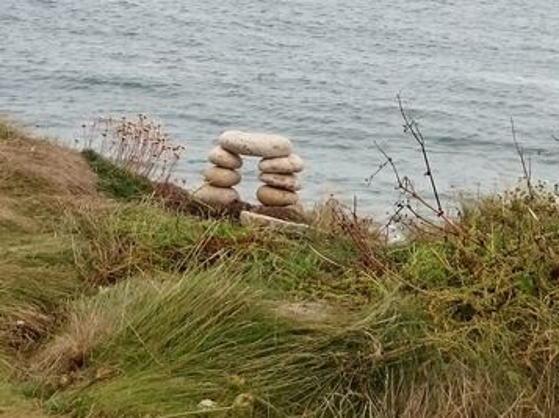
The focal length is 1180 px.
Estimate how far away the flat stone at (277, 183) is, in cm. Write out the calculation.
Endpoints: (260, 180), (300, 183)
Actual size ≈ 34.8 cm
Size in pixels = √((300 − 260)² + (183 − 180)²) = 40 px
Depth = focal length × actual size ÷ size in pixels = 1180 × 34.8 ÷ 40 = 1026.6 cm
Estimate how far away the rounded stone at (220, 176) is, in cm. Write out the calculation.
Endpoints: (203, 173), (240, 181)
Actual size ≈ 33.0 cm
Size in pixels = √((240 − 203)² + (181 − 173)²) = 38 px
Depth = focal length × actual size ÷ size in pixels = 1180 × 33.0 ÷ 38 = 1024.7 cm
